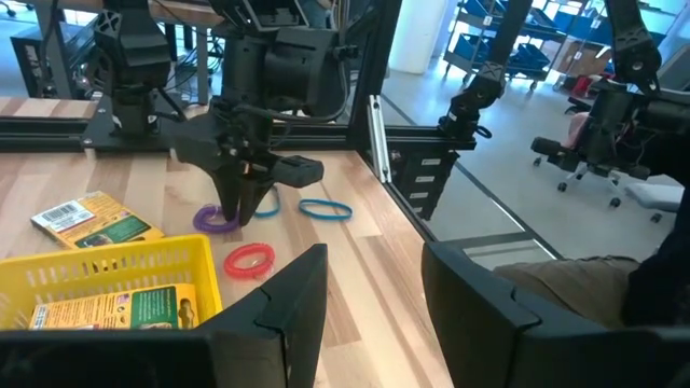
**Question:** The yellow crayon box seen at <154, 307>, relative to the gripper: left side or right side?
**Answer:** Left.

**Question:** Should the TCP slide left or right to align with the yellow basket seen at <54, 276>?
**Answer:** Left.

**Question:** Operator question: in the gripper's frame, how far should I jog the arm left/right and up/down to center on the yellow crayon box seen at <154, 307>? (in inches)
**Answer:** Left by 6.8 in, down by 5.1 in.

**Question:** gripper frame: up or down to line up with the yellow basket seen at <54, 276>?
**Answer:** Down.

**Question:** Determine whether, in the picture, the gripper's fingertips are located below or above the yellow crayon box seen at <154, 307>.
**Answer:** Above.

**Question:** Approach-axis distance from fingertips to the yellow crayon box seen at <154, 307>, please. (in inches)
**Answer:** 5.7 in.

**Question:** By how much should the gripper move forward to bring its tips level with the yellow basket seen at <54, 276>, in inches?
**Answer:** 5.7 in.

